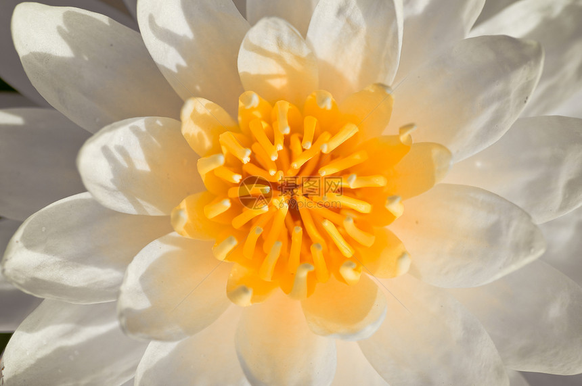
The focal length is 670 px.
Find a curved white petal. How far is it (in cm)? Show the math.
Pixel: (469, 92)
Endpoints: (386, 132), (542, 53)
Apparent size = √((542 − 386)² + (132 − 53)²) = 175 px
True size ≈ 2.4 cm
Depth = focal length × true size ÷ apparent size = 670 × 2.4 ÷ 175 = 9.2 cm
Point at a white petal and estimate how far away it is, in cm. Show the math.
Pixel: (465, 236)
Endpoints: (390, 227), (544, 243)
Apparent size = √((544 − 390)² + (243 − 227)²) = 155 px
True size ≈ 2.1 cm
Depth = focal length × true size ÷ apparent size = 670 × 2.1 ÷ 155 = 9.1 cm
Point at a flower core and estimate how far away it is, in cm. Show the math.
Pixel: (296, 192)
Endpoints: (186, 198), (401, 198)
Apparent size = 401 − 186 = 215 px
True size ≈ 3.1 cm
Depth = focal length × true size ÷ apparent size = 670 × 3.1 ÷ 215 = 9.7 cm
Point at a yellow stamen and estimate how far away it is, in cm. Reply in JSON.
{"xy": [344, 163], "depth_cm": 9.5}
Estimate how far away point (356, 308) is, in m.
0.09
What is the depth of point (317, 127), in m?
0.10
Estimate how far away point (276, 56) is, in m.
0.09
